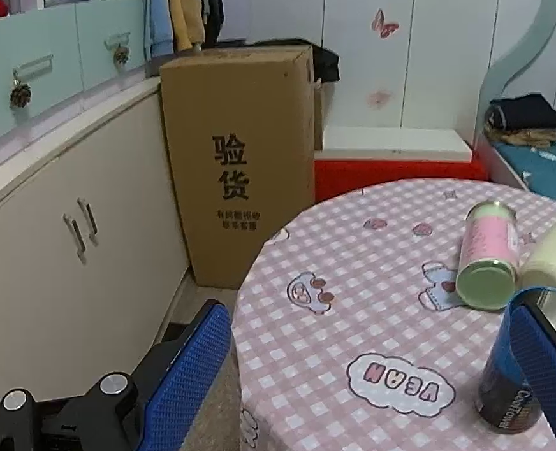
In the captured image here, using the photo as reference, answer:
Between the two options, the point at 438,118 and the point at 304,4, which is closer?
the point at 304,4

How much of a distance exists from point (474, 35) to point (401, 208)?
1.406 m

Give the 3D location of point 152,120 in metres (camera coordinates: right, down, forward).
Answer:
(-0.394, -0.306, 1.132)

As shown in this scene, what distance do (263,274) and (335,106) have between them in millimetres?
1477

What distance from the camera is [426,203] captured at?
0.571 metres

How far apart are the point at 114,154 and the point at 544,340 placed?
1.032 meters

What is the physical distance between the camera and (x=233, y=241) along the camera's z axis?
137.9cm

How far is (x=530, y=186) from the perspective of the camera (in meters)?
1.162

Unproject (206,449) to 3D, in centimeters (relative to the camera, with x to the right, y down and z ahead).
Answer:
(-22.6, 61.0, 95.3)

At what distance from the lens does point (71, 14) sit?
2.590ft

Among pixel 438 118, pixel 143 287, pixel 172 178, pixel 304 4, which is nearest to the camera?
pixel 143 287

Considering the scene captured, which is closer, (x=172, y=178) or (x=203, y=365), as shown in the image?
(x=203, y=365)

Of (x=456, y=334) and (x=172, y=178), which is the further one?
(x=172, y=178)

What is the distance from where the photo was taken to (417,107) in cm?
171.0

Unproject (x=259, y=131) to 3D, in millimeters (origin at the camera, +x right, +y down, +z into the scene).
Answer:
(-59, -275, 1145)

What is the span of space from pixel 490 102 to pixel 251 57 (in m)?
1.116

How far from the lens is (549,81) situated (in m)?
1.484

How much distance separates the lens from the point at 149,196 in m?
1.162

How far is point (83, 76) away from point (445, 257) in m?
0.963

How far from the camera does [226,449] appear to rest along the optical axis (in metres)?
0.951

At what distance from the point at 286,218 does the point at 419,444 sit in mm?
1057

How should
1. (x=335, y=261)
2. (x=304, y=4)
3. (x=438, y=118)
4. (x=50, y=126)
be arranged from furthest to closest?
(x=438, y=118), (x=304, y=4), (x=50, y=126), (x=335, y=261)

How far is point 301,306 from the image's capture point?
41.2cm
